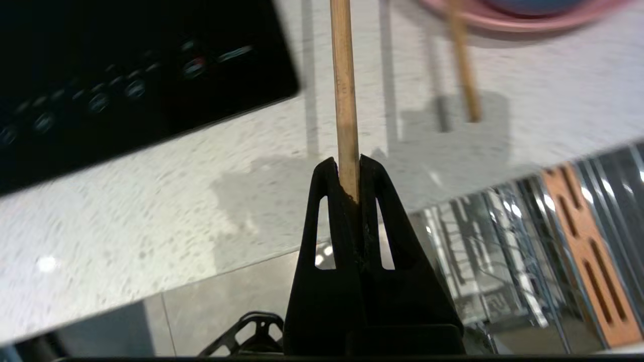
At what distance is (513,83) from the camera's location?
209mm

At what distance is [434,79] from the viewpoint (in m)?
0.217

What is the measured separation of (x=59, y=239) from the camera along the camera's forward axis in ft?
0.780

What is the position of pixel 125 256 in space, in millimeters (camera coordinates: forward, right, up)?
(230, -138, -50)

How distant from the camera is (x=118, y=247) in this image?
0.760ft

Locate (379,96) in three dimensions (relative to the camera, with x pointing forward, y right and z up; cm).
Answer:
(22.3, 4.0, 6.1)

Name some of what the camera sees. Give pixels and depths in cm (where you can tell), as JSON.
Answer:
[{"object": "pale-blue bowl", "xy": [533, 4]}, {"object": "pink plate", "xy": [502, 20], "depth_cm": 20.4}, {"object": "black cooktop", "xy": [126, 75], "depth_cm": 24.2}]

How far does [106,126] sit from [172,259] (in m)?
0.110

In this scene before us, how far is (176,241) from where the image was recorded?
0.750 feet

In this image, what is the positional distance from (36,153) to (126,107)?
0.077 meters

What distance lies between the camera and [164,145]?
239 mm

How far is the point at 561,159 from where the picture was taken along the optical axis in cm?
20.2

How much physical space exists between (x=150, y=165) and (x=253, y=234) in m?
0.092

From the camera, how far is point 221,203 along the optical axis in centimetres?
23.0

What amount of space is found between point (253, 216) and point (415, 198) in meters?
0.110
